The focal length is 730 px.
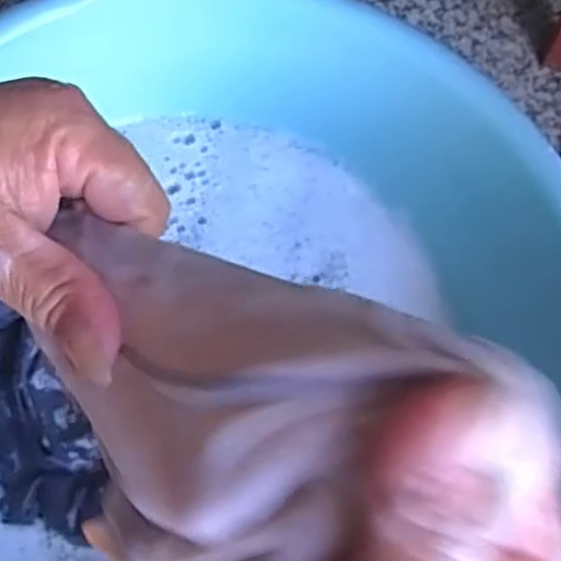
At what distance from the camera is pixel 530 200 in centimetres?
59.7

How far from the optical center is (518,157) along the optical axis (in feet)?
1.944

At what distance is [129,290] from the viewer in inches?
8.28

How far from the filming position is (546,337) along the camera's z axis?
0.598 m

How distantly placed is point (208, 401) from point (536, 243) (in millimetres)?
473

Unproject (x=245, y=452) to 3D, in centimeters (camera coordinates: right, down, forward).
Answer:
(-0.9, 3.7, 17.0)

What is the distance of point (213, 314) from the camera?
18.9 centimetres

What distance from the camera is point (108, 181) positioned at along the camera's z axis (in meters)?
0.211

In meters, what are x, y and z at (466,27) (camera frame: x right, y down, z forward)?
(0.204, -0.287, 0.852)

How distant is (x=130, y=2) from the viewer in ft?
1.907

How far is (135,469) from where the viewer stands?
0.608 feet

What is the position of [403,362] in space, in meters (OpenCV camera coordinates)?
(0.023, 0.015, 0.156)

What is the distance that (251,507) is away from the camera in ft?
0.561

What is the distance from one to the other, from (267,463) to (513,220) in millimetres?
482
